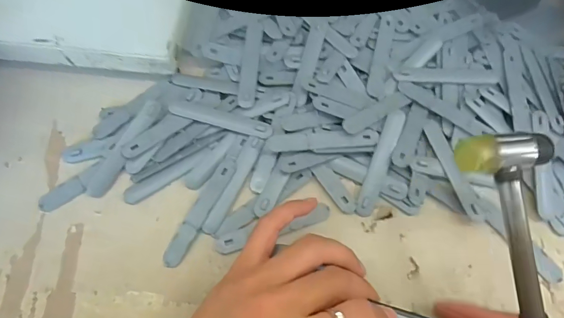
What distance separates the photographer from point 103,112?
344 mm

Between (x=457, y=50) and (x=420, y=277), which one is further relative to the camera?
(x=457, y=50)

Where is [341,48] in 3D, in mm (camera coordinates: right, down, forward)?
(57, -106, 365)

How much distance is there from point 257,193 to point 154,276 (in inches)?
4.05

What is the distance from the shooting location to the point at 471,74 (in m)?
0.357

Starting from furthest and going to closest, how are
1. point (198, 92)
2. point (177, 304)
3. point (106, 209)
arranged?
point (198, 92)
point (106, 209)
point (177, 304)

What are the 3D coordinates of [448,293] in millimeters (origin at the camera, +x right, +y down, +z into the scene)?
(128, 103, 292)

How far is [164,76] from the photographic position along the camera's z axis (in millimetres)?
357

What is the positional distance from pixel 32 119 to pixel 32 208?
0.085 m

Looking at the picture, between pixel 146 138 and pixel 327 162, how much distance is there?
158mm

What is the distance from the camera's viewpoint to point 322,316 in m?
0.199

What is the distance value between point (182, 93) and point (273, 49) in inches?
3.74

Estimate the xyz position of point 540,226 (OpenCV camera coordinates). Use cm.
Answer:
(21.3, 5.5, 31.3)

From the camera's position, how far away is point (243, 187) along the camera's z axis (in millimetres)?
325

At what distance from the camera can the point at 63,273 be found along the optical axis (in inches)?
11.54

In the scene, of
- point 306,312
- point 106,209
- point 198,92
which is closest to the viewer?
point 306,312

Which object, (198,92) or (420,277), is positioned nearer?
(420,277)

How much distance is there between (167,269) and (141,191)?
0.070 meters

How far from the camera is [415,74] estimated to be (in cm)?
35.8

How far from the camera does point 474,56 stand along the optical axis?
1.191 ft

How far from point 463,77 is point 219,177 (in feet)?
0.797

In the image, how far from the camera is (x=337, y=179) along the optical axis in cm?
32.7
